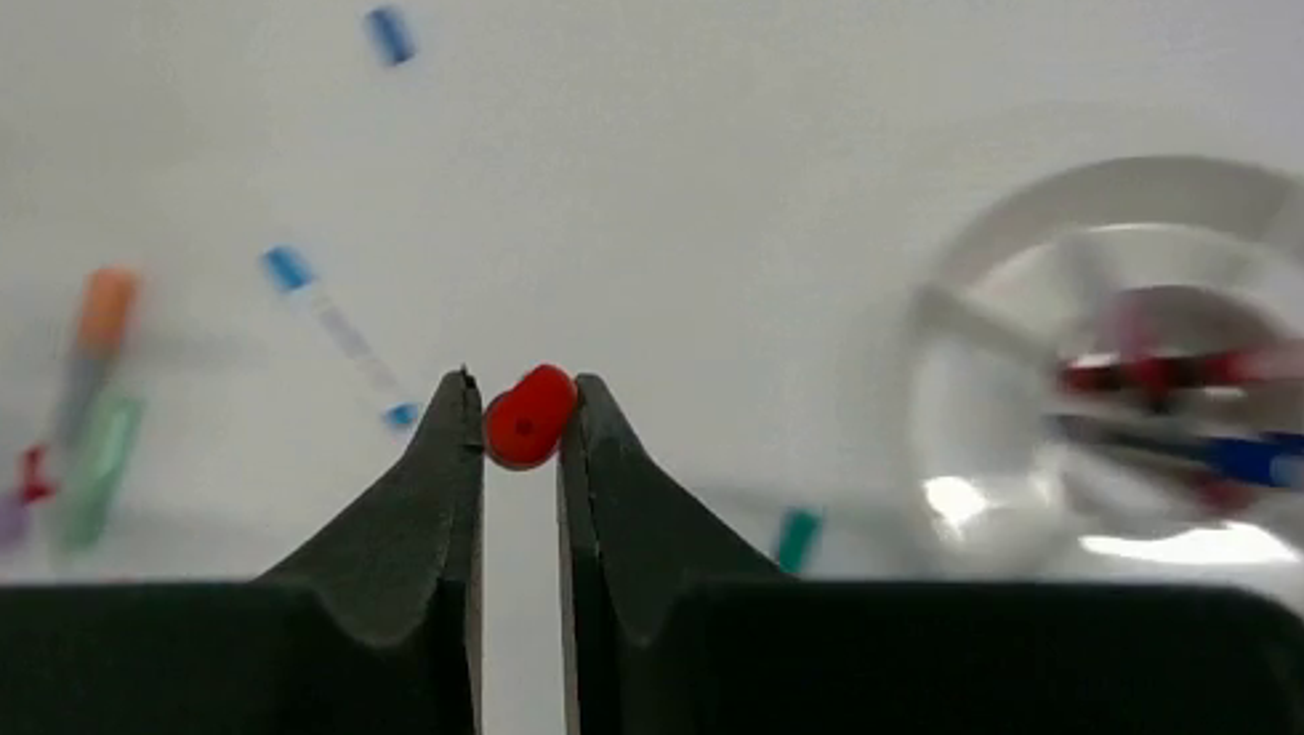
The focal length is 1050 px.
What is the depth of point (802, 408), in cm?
41.2
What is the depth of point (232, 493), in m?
0.514
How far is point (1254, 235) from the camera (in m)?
0.298
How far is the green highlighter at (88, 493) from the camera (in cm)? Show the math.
Real size ≈ 8.7 cm
Edge pixels: (69, 551), (123, 395)
Size in pixels = √((123 − 69)² + (551 − 395)²) = 165 px
Distance = focal length × real size / size in pixels = 1050 × 8.7 / 165 = 55.4 cm
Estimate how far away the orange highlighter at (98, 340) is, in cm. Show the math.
Real size ≈ 10.3 cm
Edge pixels: (70, 452), (117, 266)
Size in pixels = √((117 − 70)² + (452 − 266)²) = 192 px
Distance = focal length × real size / size in pixels = 1050 × 10.3 / 192 = 56.3 cm
